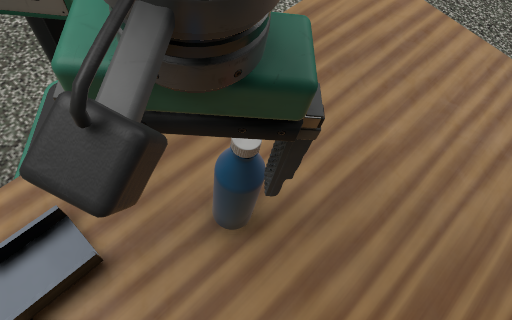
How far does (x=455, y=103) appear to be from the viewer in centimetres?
69.3

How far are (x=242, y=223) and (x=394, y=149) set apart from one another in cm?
31.7

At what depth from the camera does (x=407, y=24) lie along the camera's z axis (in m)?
0.788

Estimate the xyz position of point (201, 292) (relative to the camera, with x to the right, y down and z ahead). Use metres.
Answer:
(-0.074, 0.180, 0.469)

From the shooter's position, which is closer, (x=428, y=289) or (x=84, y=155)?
(x=84, y=155)

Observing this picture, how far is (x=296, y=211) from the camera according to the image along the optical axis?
1.776 ft

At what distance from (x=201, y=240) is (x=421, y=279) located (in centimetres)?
33.4

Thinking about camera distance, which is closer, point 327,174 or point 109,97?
point 109,97

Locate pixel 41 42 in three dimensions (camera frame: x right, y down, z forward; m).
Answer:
(-0.603, -0.330, 0.968)

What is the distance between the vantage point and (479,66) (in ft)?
2.471

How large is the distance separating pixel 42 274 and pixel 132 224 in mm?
124

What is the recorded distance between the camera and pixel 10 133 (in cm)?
145.0

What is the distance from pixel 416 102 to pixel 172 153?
48.0 centimetres

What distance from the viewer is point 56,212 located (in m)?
0.463

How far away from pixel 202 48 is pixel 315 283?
445 millimetres

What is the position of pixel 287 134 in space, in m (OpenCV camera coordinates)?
(0.017, -0.013, 0.182)

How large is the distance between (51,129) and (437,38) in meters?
0.877

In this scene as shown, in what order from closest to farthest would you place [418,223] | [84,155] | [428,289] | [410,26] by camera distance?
[84,155] → [428,289] → [418,223] → [410,26]

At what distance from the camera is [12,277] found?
0.443m

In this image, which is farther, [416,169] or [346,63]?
[346,63]

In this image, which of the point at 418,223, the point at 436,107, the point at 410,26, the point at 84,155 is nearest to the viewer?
the point at 84,155

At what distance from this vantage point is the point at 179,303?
0.459 meters

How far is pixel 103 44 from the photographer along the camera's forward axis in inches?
2.97
